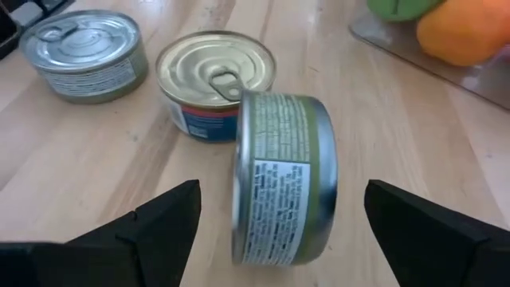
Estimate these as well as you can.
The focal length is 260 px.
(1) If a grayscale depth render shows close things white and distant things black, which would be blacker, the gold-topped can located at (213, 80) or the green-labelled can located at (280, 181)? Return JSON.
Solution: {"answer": "the gold-topped can"}
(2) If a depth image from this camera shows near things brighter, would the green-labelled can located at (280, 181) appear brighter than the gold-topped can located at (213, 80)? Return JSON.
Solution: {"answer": "yes"}
